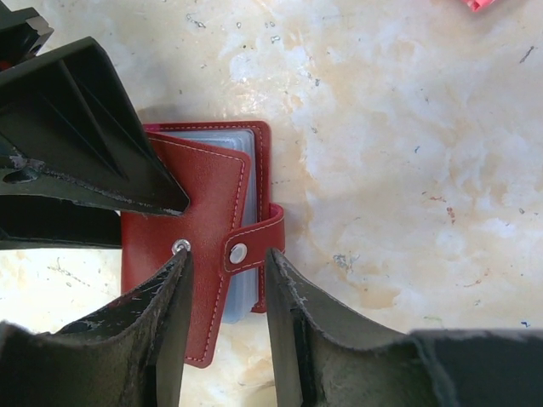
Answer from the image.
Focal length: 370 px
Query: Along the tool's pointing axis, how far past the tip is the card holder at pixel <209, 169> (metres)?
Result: 0.039 m
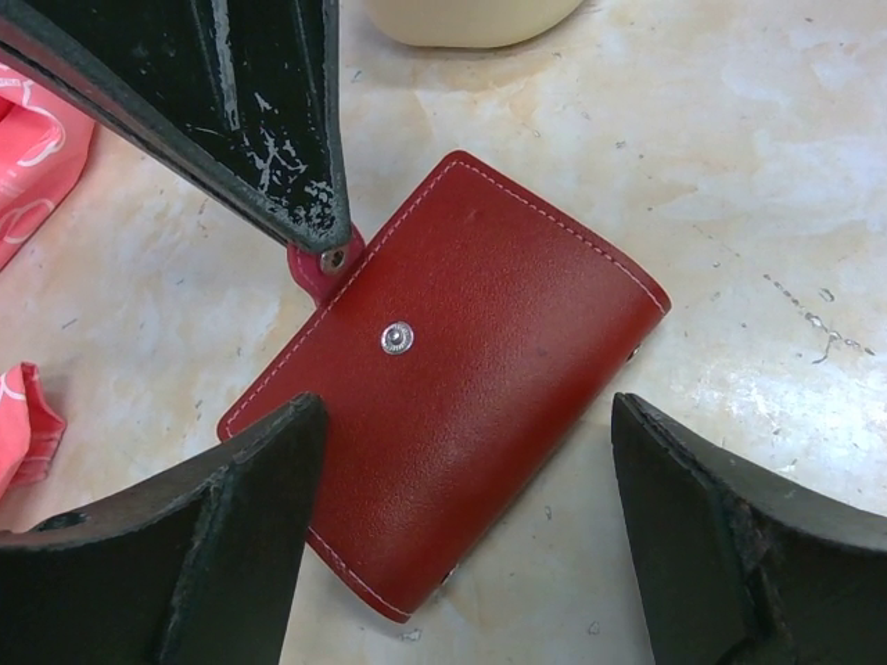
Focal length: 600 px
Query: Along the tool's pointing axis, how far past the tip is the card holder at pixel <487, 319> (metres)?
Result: 0.018 m
